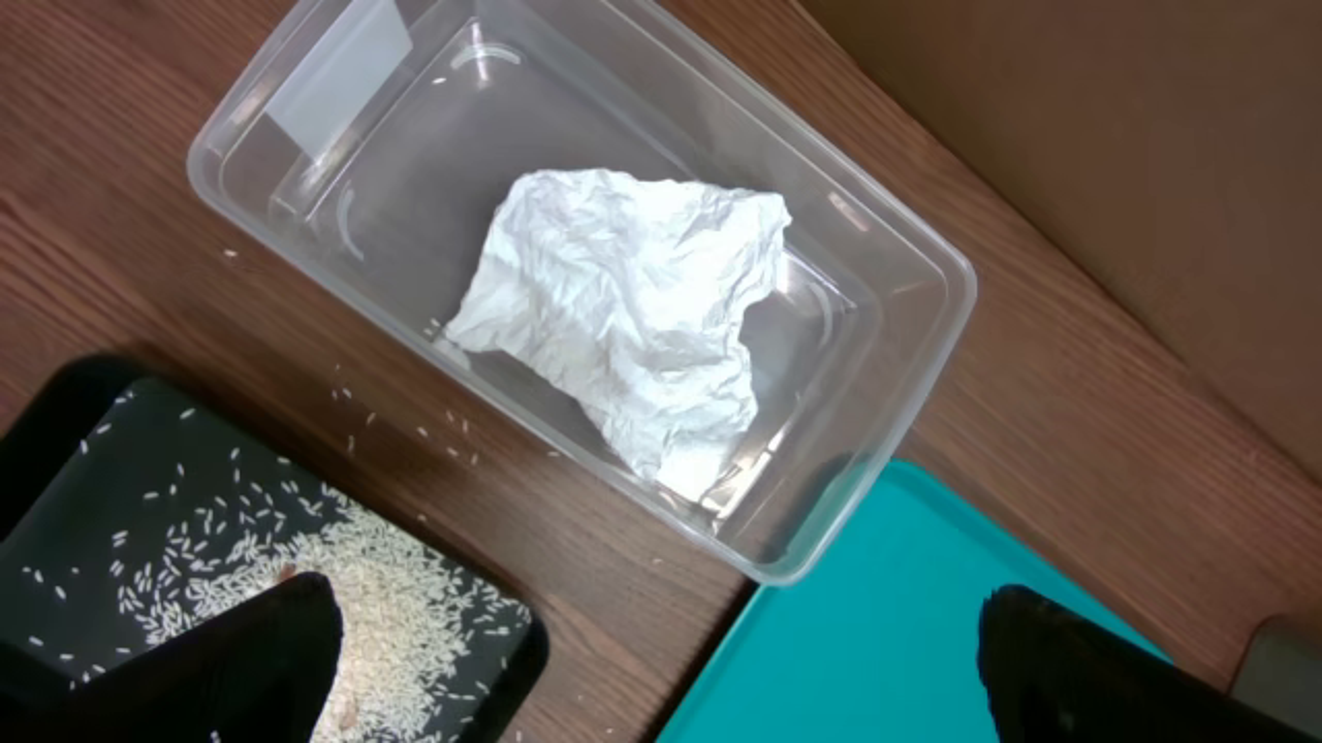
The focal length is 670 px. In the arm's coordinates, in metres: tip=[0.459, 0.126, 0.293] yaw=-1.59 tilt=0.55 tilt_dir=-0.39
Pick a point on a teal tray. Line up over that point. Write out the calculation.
Teal tray: pixel (841, 663)
Spot straight below the gripper: (553, 457)
Gap right in the image ≈ 0.179 m
Gap up in the image ≈ -0.129 m
Image right, in the arm's axes = (cos(yaw), sin(yaw)) = (cos(-1.59), sin(-1.59)) = (-0.019, -1.000)
Image up, in the arm's axes = (-sin(yaw), cos(yaw)) = (1.000, -0.019)
Move = gap right × image right + gap up × image up = 0.179 × (-0.019, -1.000) + (-0.129) × (1.000, -0.019) = (-0.132, -0.177) m
Goal = tip + move = (0.459, 0.126) + (-0.132, -0.177) = (0.327, -0.051) m
Length of the move = √((-0.132)² + (-0.177)²) = 0.221 m
Lined up before moving (within 0.02 m)? 0.221 ≥ 0.02, so no
